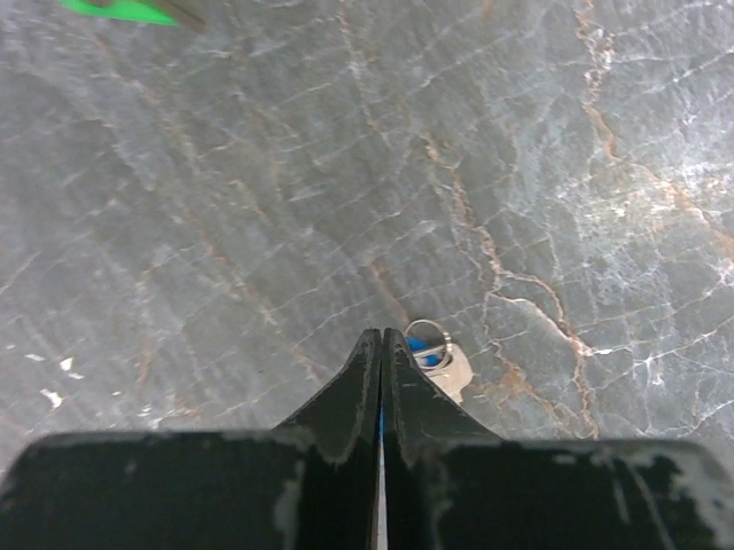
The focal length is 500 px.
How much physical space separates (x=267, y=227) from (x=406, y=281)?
0.05 metres

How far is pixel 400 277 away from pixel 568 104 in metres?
0.08

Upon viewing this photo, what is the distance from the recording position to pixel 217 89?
0.17 m

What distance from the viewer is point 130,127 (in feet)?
0.59

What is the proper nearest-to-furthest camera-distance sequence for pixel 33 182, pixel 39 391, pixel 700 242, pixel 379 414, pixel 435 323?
pixel 379 414, pixel 700 242, pixel 435 323, pixel 33 182, pixel 39 391

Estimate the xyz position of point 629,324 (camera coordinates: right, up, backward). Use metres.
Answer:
(0.087, -0.016, -0.159)

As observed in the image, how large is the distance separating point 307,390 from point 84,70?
0.14 meters

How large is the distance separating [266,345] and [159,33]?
0.12m

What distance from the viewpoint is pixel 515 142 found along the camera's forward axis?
14.8cm

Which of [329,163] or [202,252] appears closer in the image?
[329,163]

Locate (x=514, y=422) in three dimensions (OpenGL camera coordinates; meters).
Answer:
(0.056, -0.056, -0.184)

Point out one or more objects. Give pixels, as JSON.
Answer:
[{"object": "blue key", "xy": [431, 359]}]

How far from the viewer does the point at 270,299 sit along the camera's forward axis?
0.19 metres

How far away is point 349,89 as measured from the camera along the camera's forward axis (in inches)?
6.10

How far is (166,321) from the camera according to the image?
208 mm

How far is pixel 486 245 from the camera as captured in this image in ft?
0.53

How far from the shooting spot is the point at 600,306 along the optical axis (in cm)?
16.0

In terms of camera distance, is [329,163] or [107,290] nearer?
[329,163]
